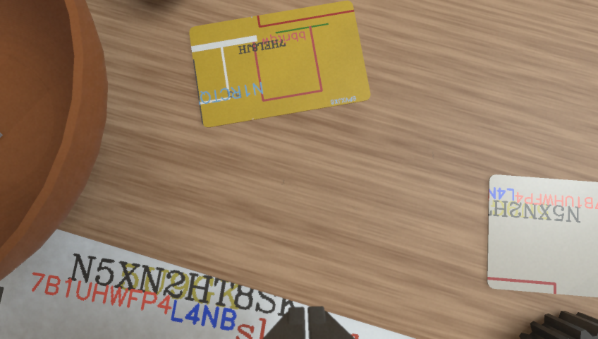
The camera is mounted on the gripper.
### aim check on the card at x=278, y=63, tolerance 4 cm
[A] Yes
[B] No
[B]

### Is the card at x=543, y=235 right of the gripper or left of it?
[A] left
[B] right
[B]

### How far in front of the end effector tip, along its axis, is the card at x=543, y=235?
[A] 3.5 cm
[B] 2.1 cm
[A]

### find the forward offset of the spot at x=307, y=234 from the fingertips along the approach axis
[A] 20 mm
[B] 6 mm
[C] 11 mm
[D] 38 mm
[D]

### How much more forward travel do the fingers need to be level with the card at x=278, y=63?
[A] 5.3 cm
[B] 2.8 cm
[A]

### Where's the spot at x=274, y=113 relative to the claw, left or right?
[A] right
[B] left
[B]

